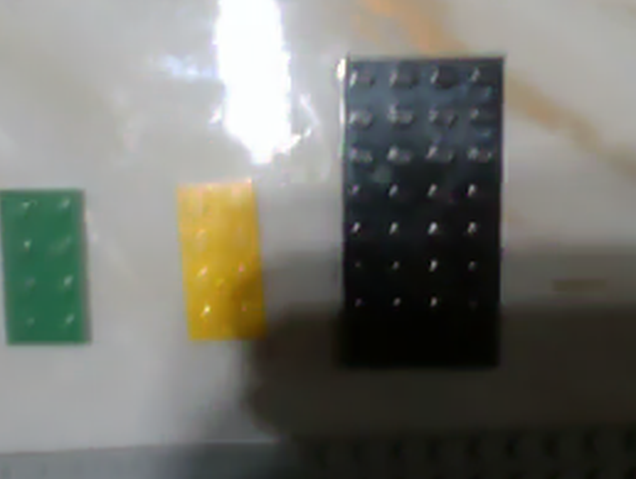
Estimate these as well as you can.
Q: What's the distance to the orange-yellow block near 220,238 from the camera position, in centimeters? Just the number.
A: 22.4
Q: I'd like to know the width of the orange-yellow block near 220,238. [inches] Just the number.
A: 0.6
